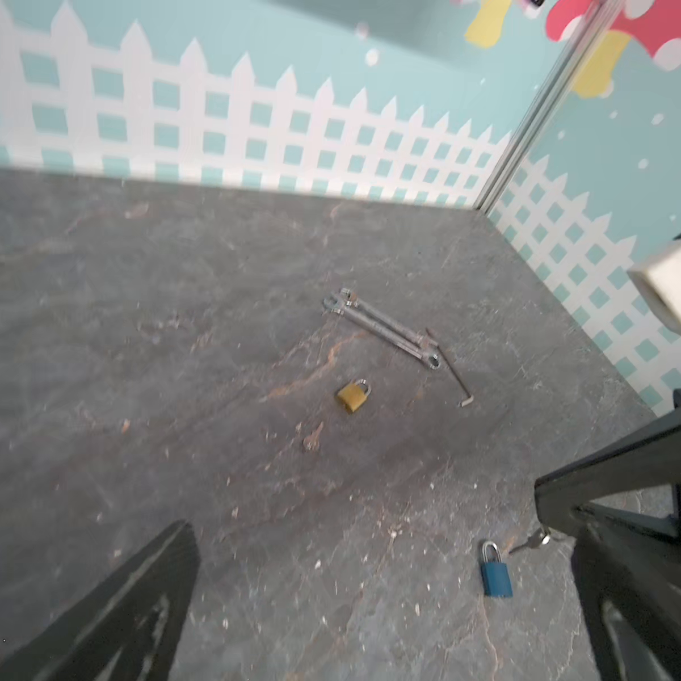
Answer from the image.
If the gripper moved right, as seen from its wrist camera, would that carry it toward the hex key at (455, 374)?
yes
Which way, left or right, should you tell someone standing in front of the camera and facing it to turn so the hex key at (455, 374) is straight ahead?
left
